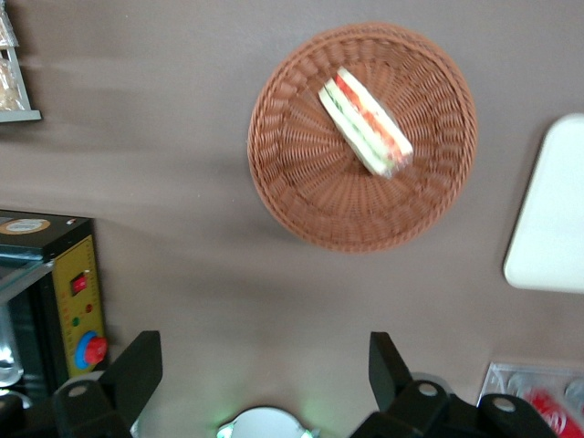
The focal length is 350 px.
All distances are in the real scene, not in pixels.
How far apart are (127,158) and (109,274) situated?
0.205 m

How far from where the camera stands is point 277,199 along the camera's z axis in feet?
1.637

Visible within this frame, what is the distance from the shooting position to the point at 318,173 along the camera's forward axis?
0.512 metres

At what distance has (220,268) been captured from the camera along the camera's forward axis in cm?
58.6

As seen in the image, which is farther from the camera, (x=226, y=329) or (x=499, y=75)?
(x=226, y=329)

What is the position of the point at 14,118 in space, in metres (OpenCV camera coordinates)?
(-0.375, -0.141, 0.471)

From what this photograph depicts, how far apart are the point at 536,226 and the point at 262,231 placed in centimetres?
42.5

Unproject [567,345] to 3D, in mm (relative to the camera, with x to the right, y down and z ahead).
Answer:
(479, 214, 619)

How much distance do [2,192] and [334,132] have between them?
1.708 feet

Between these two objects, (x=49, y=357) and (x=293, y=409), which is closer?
(x=49, y=357)

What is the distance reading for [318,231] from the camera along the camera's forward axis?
514 millimetres

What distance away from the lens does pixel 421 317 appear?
0.608 meters

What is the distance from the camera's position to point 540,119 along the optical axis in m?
0.492

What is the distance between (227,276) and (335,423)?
1.243ft

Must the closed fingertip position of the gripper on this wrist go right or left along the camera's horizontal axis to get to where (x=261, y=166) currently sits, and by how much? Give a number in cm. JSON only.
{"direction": "left", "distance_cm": 3.2}

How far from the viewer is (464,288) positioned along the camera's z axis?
1.923ft

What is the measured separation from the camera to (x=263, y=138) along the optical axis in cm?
46.9

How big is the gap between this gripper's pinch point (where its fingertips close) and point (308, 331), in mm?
483

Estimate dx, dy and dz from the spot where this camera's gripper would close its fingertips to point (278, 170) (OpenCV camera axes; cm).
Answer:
(-1.0, -12.9, 34.5)

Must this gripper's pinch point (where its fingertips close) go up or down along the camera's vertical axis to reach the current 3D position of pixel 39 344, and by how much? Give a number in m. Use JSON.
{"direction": "down", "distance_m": 0.115}

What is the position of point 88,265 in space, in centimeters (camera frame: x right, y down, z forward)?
(-32.5, 6.5, 55.4)

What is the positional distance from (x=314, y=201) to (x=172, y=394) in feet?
1.569

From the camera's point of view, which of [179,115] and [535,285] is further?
[535,285]

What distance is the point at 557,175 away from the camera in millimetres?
516

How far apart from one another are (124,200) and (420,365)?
58.3 centimetres

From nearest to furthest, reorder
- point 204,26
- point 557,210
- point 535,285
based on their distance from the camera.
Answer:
point 204,26, point 557,210, point 535,285

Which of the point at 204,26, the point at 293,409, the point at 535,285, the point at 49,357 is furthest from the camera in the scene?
the point at 293,409
